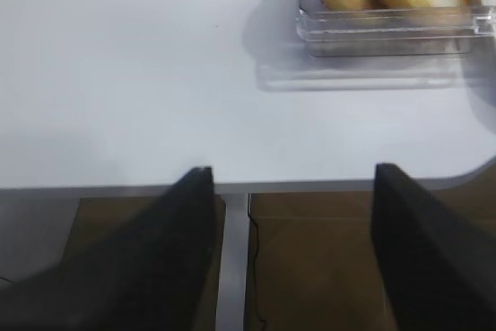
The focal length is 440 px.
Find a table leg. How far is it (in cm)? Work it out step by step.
Position in the image: (230, 312)
Endpoints: (220, 266), (246, 267)
Size in the image = sqrt((246 - 220)**2 + (267 - 266)**2) = 26 px
True size ~ 6.0 cm
Depth = focal length * true size / size in the image = 440 * 6.0 / 26 = 101.5 cm
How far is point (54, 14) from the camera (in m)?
0.40
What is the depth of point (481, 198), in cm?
113.4
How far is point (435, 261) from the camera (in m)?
0.08
